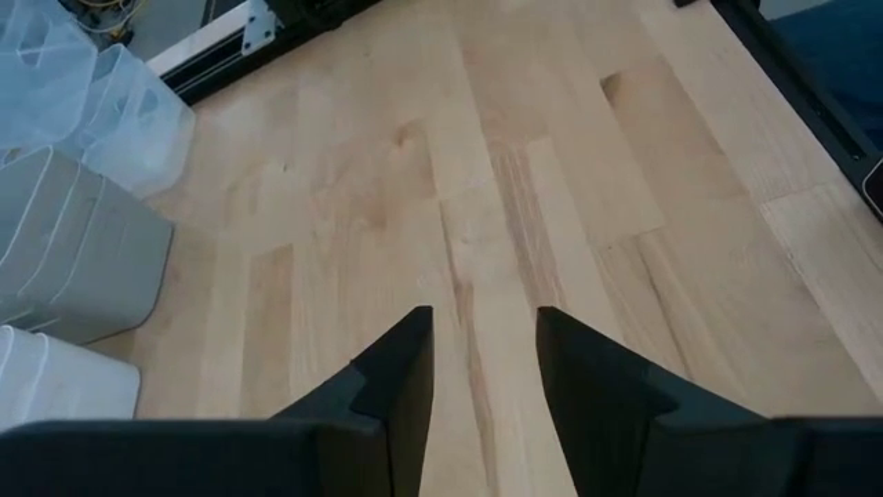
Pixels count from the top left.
Straight-line distance, gripper fingertips to the grey bin at (84, 297)?
(A) 0.42 meters (B) 0.23 meters

(A) 0.42 meters

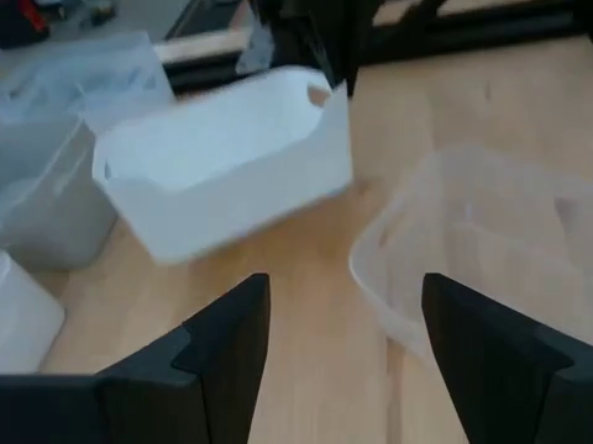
Straight-line distance, gripper fingertips to the white basket at (568, 247)?
(A) 0.08 meters (B) 0.28 meters (C) 0.15 meters

(B) 0.28 meters

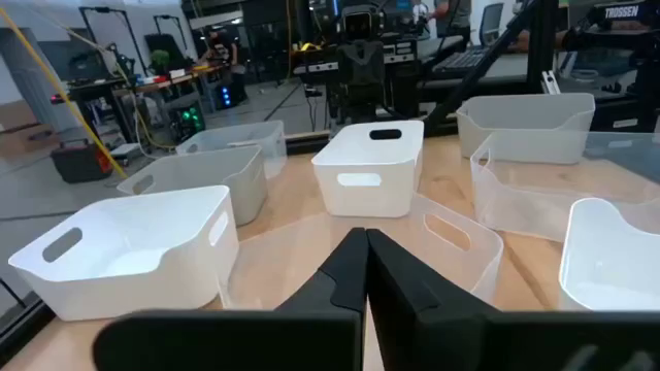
Straight-line distance, gripper fingertips to the white basket at (140, 253)?
(A) 0.66 meters (B) 0.99 meters (C) 0.44 meters (D) 0.29 meters

(C) 0.44 meters

